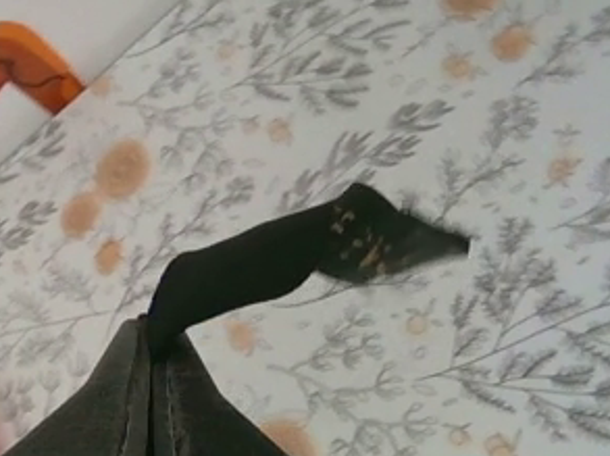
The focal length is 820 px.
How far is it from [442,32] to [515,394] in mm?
186

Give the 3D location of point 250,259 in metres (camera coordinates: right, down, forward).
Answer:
(-0.010, 0.006, 0.155)

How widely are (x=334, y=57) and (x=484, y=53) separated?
8.0cm

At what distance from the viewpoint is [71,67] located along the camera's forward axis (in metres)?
0.527

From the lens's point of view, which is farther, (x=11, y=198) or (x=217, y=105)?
(x=11, y=198)

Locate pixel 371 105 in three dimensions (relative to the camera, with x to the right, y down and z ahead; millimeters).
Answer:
(34, -65, 447)

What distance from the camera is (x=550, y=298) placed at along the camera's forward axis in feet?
1.270

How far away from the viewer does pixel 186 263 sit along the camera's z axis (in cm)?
15.5

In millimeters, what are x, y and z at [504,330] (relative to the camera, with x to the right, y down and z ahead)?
(89, 46, 391)

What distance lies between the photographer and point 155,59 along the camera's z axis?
0.515 metres

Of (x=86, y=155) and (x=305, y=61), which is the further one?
(x=86, y=155)

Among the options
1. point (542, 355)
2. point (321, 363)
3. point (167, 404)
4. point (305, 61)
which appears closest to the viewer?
point (167, 404)

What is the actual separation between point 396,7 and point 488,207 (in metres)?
0.124

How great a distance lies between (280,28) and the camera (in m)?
0.483

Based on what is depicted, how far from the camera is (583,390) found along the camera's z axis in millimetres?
372

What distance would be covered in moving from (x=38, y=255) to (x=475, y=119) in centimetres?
28.1

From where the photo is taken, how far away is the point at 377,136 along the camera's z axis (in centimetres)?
44.1

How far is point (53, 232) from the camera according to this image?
515 mm

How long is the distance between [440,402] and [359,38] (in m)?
0.199

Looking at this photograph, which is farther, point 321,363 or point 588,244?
point 321,363

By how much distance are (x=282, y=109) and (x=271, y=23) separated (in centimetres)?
5.6

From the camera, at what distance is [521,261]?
0.396 metres

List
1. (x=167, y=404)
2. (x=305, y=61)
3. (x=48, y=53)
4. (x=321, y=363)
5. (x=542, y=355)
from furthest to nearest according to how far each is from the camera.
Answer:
1. (x=48, y=53)
2. (x=305, y=61)
3. (x=321, y=363)
4. (x=542, y=355)
5. (x=167, y=404)
